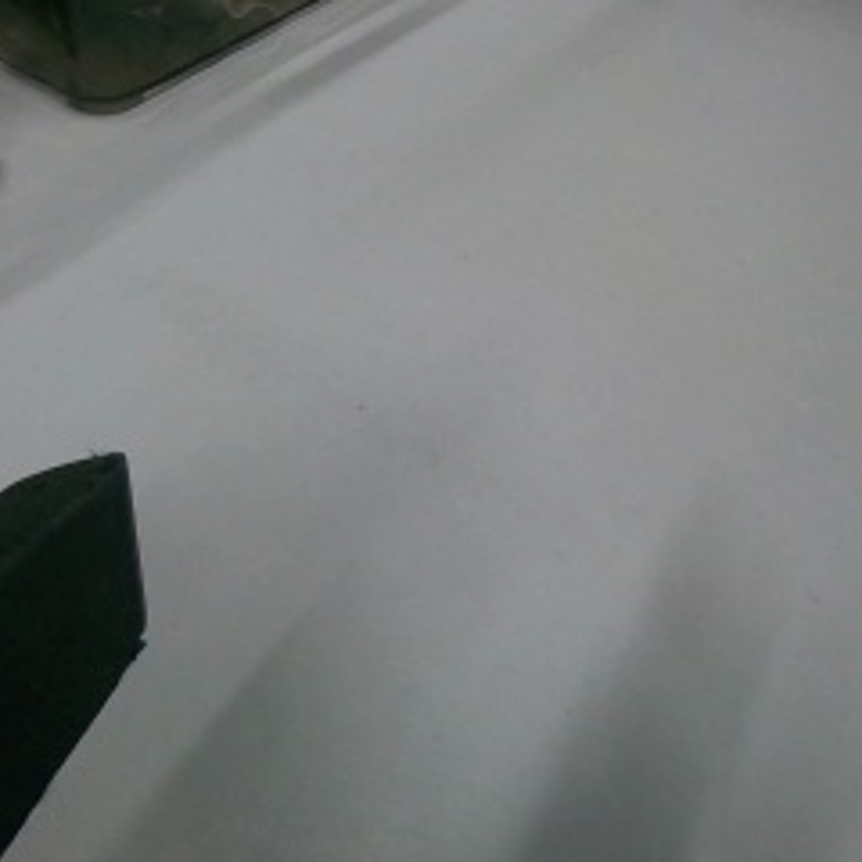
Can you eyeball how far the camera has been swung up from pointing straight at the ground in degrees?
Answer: 37°.
